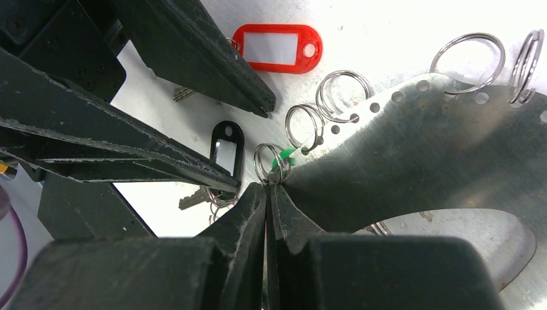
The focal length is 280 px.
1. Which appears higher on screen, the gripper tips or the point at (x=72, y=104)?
the point at (x=72, y=104)
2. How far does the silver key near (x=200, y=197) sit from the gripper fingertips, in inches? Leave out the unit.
2.3
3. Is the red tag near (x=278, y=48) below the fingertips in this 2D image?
no
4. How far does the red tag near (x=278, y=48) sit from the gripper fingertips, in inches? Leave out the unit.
2.8
